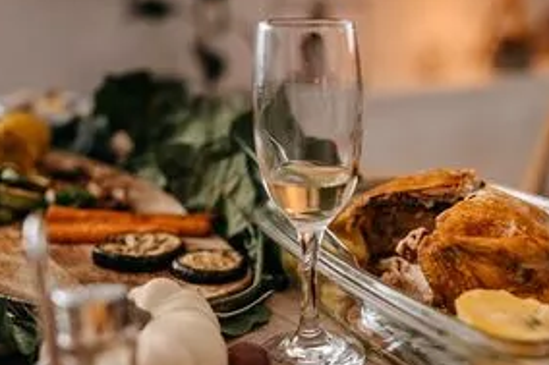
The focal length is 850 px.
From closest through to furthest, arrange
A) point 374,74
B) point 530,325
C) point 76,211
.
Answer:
point 530,325 < point 76,211 < point 374,74

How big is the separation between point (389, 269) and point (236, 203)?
310 mm

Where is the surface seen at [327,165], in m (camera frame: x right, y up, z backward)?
(0.04, 0.01, -0.66)

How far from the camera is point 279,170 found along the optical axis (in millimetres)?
665

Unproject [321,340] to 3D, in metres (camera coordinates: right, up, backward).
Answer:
(0.04, -0.13, -0.69)

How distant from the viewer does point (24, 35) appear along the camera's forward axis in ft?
11.0

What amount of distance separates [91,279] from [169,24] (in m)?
2.87

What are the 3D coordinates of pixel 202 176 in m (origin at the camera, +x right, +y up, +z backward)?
(-0.09, 0.01, -1.05)

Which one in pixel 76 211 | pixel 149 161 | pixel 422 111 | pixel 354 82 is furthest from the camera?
pixel 422 111

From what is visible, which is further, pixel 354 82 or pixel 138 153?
pixel 138 153

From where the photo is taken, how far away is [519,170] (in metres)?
3.83

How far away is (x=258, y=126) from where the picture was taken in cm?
66

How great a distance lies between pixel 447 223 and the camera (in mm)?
634

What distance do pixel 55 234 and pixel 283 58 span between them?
395 millimetres

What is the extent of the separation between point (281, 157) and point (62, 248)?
1.14 ft

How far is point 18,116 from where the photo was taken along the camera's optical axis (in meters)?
1.25

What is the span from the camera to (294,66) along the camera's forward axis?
0.65m

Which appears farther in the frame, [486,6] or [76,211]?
[486,6]

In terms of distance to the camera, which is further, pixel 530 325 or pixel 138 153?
pixel 138 153

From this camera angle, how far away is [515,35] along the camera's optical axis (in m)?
3.87

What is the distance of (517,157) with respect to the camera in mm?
3848

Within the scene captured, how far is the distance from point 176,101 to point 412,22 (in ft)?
10.2

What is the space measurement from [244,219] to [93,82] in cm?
275
